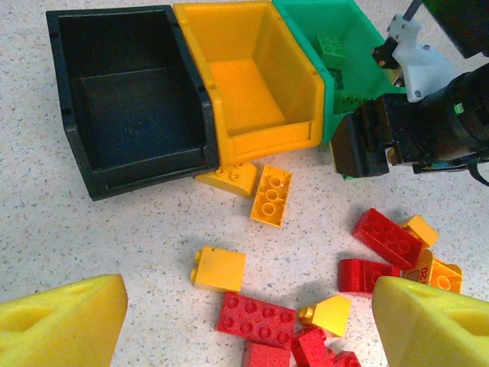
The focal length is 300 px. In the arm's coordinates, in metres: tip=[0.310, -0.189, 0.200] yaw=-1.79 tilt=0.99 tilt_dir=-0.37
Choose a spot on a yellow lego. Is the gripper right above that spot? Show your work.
Yellow lego: at (219, 271)
Where the gripper would land: (200, 326)
Gap right in the image ~ 0.010 m
Gap up in the image ~ 0.040 m
Image right, in the arm's axes = (cos(yaw), sin(yaw)) = (cos(-1.79), sin(-1.79)) = (-0.217, -0.976)
Image up, in the arm's axes = (-sin(yaw), cos(yaw)) = (0.976, -0.217)
Move = gap right * image right + gap up * image up = 0.010 * (-0.217, -0.976) + 0.040 * (0.976, -0.217) = (0.037, -0.018) m
New position = tip + move = (0.310, -0.189) + (0.037, -0.018) = (0.347, -0.207) m
Distance to move = sqrt(0.037**2 + (-0.018)**2) = 0.041 m
Lined up (within 0.02 m)? 0.041 >= 0.02, so no
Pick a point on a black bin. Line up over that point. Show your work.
Black bin: at (138, 118)
Where the gripper would land: (200, 326)
Gap right in the image ~ -0.087 m
Gap up in the image ~ 0.207 m
Image right, in the arm's axes = (cos(yaw), sin(yaw)) = (cos(-1.79), sin(-1.79)) = (-0.217, -0.976)
Image up, in the arm's axes = (-sin(yaw), cos(yaw)) = (0.976, -0.217)
Move = gap right * image right + gap up * image up = -0.087 * (-0.217, -0.976) + 0.207 * (0.976, -0.217) = (0.221, 0.040) m
New position = tip + move = (0.310, -0.189) + (0.221, 0.040) = (0.531, -0.149) m
Distance to move = sqrt(0.221**2 + 0.040**2) = 0.225 m
Lined up already (within 0.02 m)? 0.225 >= 0.02, so no
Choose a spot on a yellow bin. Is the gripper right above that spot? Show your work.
Yellow bin: at (265, 89)
Where the gripper would land: (200, 326)
Gap right in the image ~ 0.061 m
Gap up in the image ~ 0.280 m
Image right, in the arm's axes = (cos(yaw), sin(yaw)) = (cos(-1.79), sin(-1.79)) = (-0.217, -0.976)
Image up, in the arm's axes = (-sin(yaw), cos(yaw)) = (0.976, -0.217)
Move = gap right * image right + gap up * image up = 0.061 * (-0.217, -0.976) + 0.280 * (0.976, -0.217) = (0.260, -0.120) m
New position = tip + move = (0.310, -0.189) + (0.260, -0.120) = (0.570, -0.309) m
Distance to move = sqrt(0.260**2 + (-0.120)**2) = 0.286 m
Lined up (within 0.02 m)? 0.286 >= 0.02, so no
